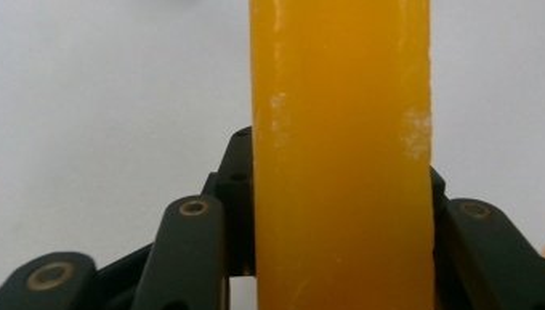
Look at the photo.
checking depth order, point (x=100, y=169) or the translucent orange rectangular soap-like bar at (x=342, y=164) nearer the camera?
The translucent orange rectangular soap-like bar at (x=342, y=164), I think.
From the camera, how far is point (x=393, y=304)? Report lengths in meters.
0.071 m, roughly.
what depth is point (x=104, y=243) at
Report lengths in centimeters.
The depth is 17.9 cm.
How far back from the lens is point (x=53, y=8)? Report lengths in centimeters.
That's 19.8 cm.
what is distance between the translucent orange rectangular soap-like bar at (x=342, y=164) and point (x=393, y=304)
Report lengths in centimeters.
I get 3.1 cm.
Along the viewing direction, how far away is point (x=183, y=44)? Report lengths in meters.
It's about 0.199 m away.
